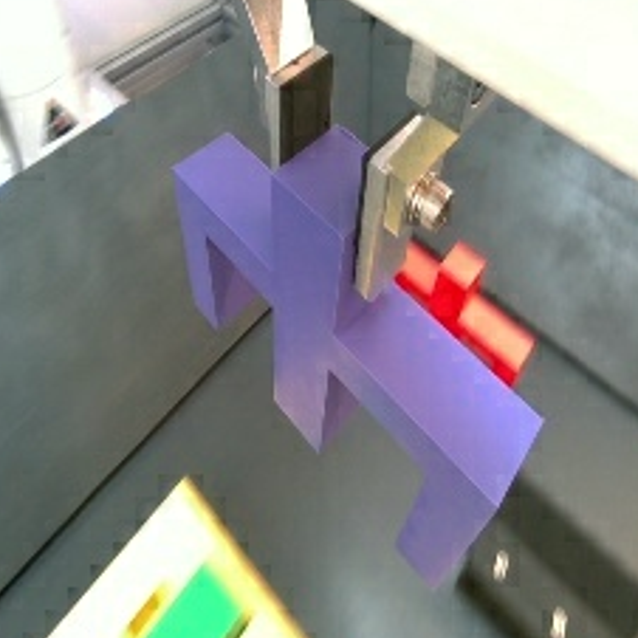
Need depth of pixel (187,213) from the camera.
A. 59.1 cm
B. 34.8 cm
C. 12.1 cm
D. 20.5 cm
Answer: D
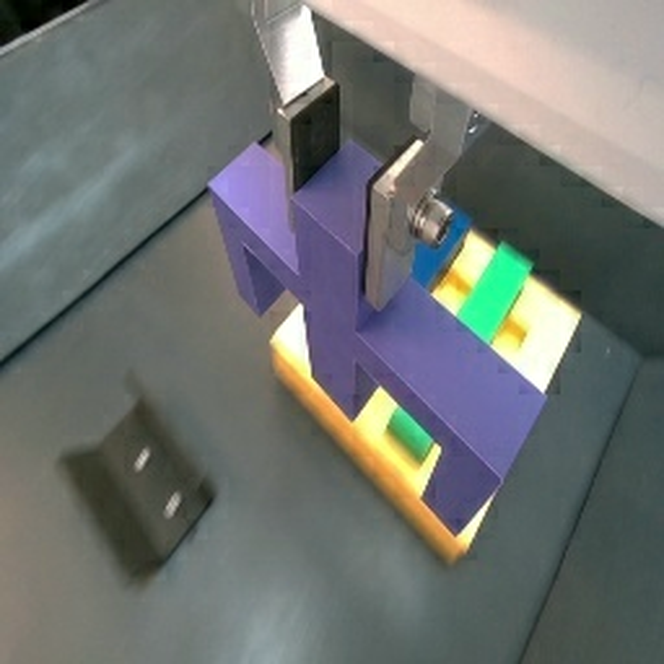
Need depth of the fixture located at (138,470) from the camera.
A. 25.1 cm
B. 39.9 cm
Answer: B
